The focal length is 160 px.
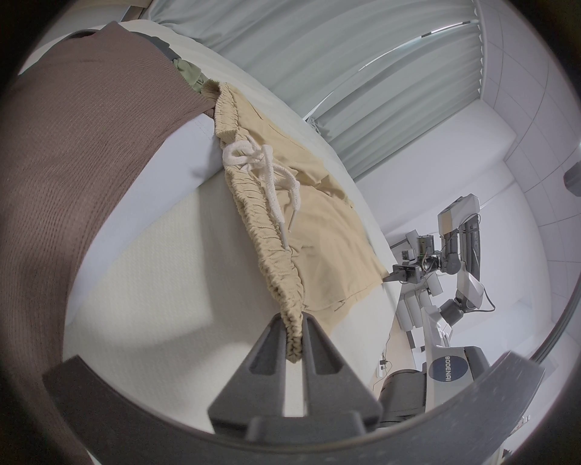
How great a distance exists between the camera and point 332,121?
1265 millimetres

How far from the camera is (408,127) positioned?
1.406m

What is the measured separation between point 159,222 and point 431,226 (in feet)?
9.204

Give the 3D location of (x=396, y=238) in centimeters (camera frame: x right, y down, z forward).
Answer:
(166.8, 9.3, 218.0)

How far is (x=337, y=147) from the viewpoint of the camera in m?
1.637

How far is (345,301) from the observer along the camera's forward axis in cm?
20.3

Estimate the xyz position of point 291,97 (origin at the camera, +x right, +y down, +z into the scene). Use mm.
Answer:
(11, -1073, 1015)

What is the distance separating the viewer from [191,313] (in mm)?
80

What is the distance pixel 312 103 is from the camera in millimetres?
1085

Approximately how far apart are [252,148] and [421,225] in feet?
8.781

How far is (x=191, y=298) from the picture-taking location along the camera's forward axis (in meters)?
0.084

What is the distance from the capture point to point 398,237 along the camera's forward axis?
2.163 m

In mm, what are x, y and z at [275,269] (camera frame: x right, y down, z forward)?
(-9, 22, 91)

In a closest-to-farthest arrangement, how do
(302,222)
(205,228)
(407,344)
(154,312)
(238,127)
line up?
1. (154,312)
2. (205,228)
3. (238,127)
4. (302,222)
5. (407,344)

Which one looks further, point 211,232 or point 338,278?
point 338,278

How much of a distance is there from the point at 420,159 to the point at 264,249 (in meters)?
2.568

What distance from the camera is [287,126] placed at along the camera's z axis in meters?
0.508

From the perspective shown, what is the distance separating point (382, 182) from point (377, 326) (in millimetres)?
2235

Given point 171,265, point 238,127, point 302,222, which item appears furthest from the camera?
point 302,222

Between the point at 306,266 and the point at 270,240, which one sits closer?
the point at 270,240

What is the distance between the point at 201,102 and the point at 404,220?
2535 millimetres

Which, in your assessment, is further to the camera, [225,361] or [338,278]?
[338,278]

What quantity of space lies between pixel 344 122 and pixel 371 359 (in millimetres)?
1743
